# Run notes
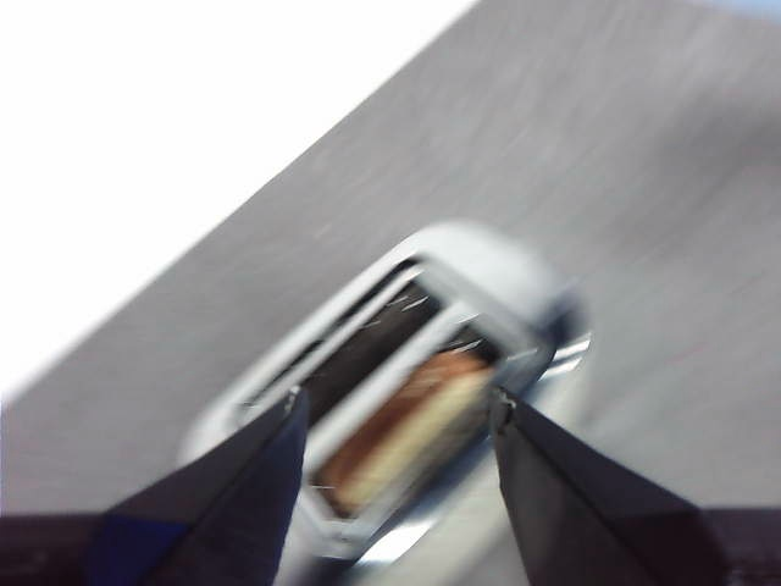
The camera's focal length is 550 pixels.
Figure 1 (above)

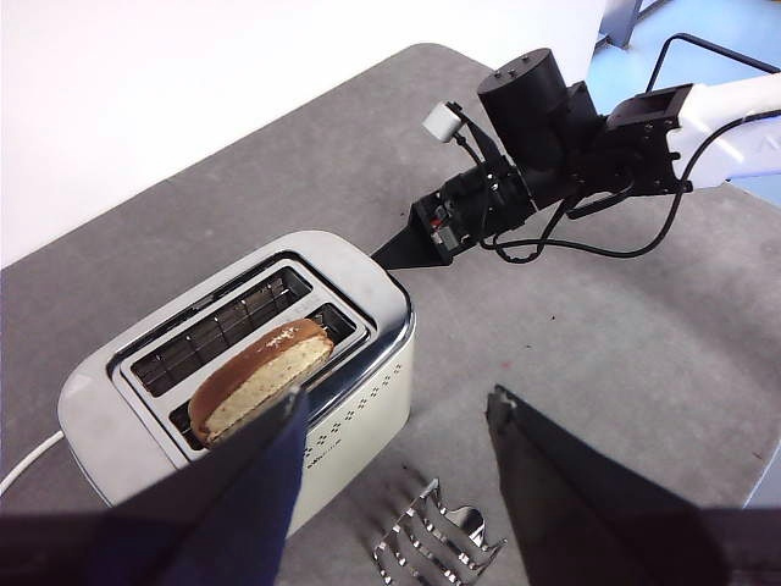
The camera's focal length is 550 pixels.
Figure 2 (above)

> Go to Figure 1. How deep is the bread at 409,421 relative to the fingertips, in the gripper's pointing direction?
Roughly 11.5 cm.
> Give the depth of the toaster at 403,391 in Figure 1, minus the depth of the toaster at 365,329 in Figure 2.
-14.6 cm.
